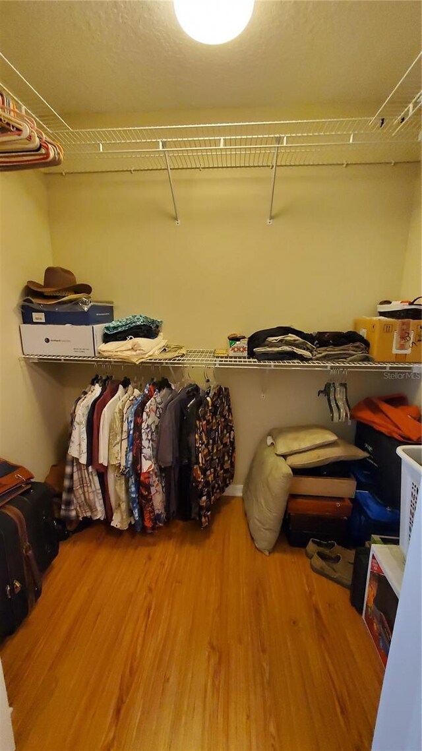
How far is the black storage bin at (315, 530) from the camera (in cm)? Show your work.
Edge pixels: (283, 531), (348, 531)
True span ~ 38.4 cm
Apparent span = 348 - 283 = 65 px
Focal length ~ 290 px
Distance from the camera = focal length * true span / apparent span = 290 * 38.4 / 65 = 171.3 cm
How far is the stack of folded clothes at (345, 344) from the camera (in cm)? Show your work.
Edge pixels: (314, 348), (369, 346)
True span ~ 30.4 cm
Apparent span = sqrt((369 - 314)**2 + (348 - 346)**2) = 55 px
Distance from the camera = focal length * true span / apparent span = 290 * 30.4 / 55 = 160.3 cm
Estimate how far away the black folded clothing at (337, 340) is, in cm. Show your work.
Edge pixels: (313, 338), (367, 340)
True span ~ 30.7 cm
Apparent span = sqrt((367 - 313)**2 + (340 - 338)**2) = 54 px
Distance from the camera = focal length * true span / apparent span = 290 * 30.7 / 54 = 164.9 cm
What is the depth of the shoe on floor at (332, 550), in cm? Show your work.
Edge pixels: (305, 548), (354, 555)
True span ~ 28.6 cm
Apparent span = sqrt((354 - 305)**2 + (555 - 548)**2) = 49 px
Distance from the camera = focal length * true span / apparent span = 290 * 28.6 / 49 = 169.3 cm
